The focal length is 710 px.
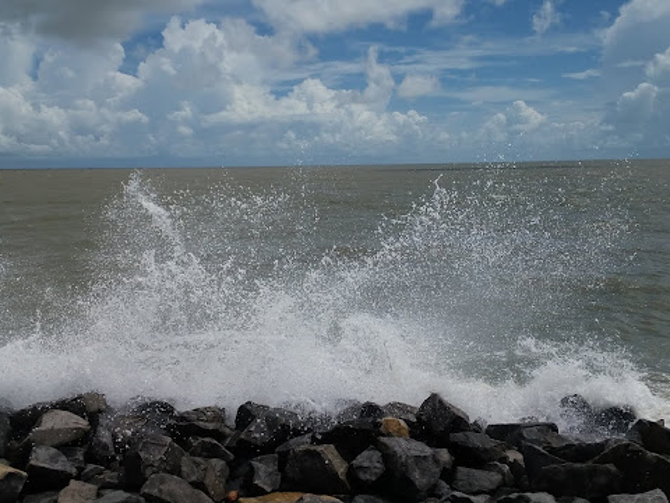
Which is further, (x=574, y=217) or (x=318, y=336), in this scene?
(x=574, y=217)

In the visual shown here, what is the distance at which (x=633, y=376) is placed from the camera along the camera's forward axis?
35.8 ft

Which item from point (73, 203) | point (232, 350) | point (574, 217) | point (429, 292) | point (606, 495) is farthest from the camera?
point (73, 203)

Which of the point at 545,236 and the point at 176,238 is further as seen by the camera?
the point at 545,236

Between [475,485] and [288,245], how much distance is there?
57.8ft

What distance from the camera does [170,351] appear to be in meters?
10.8

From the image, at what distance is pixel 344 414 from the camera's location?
8256 mm

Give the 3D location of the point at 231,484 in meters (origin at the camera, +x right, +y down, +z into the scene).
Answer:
(-1.00, 2.23, 6.80)

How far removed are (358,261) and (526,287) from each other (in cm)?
565

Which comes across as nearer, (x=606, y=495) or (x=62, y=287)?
(x=606, y=495)

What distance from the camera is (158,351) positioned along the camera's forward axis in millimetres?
10789

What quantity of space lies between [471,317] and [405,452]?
25.6 ft

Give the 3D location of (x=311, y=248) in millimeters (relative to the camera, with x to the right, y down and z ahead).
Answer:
(-763, -115, 23394)

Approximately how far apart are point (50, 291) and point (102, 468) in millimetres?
10375

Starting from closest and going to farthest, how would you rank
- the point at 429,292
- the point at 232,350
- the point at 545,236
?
the point at 232,350
the point at 429,292
the point at 545,236

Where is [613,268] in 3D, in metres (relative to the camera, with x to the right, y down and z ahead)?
(7.73, 0.48, 19.94)

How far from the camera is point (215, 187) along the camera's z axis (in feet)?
244

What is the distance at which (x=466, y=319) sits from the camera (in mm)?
14030

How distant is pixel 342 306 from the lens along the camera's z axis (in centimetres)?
1343

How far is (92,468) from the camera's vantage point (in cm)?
675

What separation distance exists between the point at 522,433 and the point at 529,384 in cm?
249

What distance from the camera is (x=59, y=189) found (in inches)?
2703

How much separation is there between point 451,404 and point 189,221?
2402 cm
